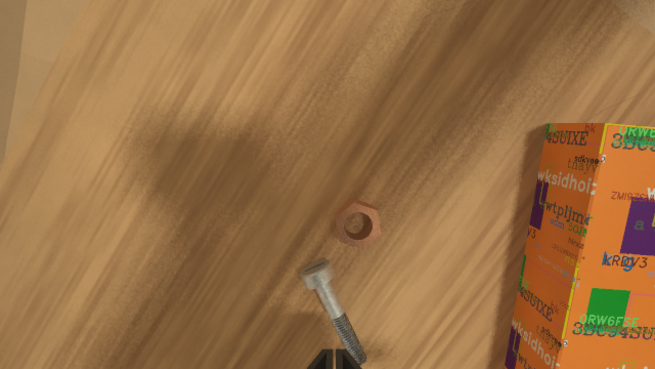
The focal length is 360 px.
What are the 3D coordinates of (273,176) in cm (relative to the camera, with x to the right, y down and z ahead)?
(-2.5, -0.4, 17.0)

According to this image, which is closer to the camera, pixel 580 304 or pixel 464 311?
pixel 580 304

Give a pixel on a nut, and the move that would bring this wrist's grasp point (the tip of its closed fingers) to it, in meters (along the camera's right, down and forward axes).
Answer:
(361, 236), offset (0.013, -0.048, 0.025)

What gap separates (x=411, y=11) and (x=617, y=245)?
0.12m

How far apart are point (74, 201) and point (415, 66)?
170 mm

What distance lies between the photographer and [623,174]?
0.442ft

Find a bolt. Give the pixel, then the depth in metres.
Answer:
(320, 281), 0.163 metres

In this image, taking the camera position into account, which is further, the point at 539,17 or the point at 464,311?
the point at 464,311

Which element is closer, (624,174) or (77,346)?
(624,174)

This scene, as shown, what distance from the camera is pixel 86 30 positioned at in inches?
6.26

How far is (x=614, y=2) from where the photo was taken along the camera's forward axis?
15.9 cm

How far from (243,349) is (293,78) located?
135 mm

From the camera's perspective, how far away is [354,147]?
0.17 m

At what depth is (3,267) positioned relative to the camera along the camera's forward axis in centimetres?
17.6

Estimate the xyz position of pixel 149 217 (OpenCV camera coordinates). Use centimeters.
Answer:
(-8.4, 1.6, 17.3)

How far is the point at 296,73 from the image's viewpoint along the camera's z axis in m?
0.16

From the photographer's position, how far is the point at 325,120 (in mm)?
166

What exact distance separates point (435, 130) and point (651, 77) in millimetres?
99

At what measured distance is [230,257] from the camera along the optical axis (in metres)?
0.18
